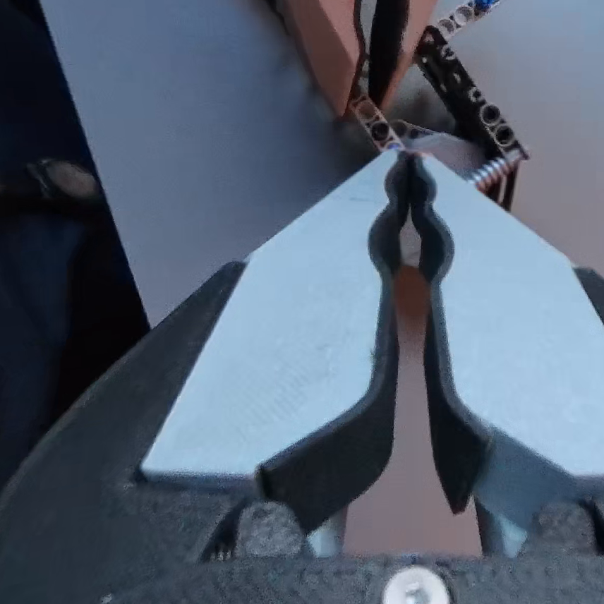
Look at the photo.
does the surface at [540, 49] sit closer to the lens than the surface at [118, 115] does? Yes
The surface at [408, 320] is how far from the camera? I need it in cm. 22.1 cm from the camera.
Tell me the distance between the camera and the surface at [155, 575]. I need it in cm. Estimated at 6.4 cm.
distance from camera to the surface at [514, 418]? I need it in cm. Looks like 7.0 cm.
